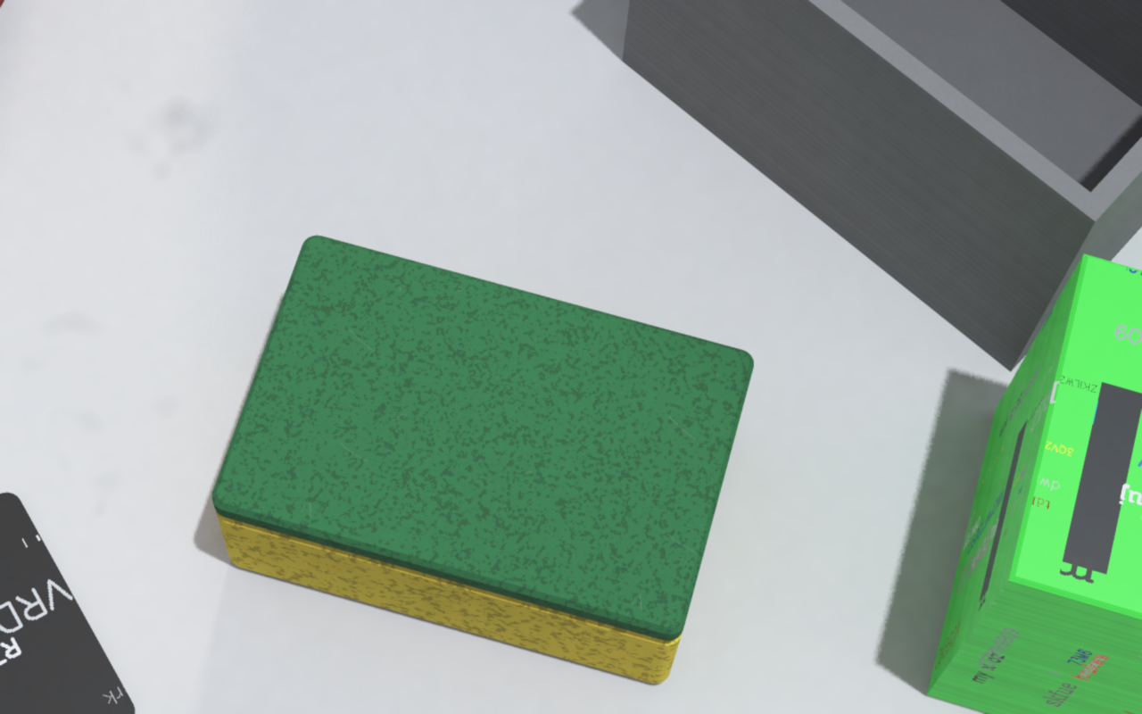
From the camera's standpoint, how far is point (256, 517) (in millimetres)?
413

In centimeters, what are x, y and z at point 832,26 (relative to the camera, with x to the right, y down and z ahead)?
(4.8, -6.1, 42.2)

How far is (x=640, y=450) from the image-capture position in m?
0.42

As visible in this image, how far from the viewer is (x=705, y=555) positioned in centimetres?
45.1

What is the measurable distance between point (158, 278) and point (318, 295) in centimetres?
5.5

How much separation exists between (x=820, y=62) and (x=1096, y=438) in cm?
9.5

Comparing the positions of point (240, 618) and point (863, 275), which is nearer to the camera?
point (240, 618)

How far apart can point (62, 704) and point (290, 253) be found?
0.10m

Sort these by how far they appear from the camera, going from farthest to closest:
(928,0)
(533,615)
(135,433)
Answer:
(928,0) > (135,433) > (533,615)

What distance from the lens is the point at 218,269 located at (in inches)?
18.53

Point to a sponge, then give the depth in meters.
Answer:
(482, 457), 0.418 meters

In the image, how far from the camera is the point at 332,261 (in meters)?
0.43

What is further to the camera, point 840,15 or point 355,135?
point 355,135

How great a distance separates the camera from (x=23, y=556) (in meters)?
0.44

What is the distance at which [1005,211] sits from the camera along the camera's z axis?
0.43 meters

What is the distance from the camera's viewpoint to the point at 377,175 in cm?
48.1

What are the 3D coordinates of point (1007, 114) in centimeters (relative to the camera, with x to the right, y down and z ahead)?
(9.3, -5.2, 49.0)

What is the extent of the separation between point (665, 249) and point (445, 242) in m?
0.05
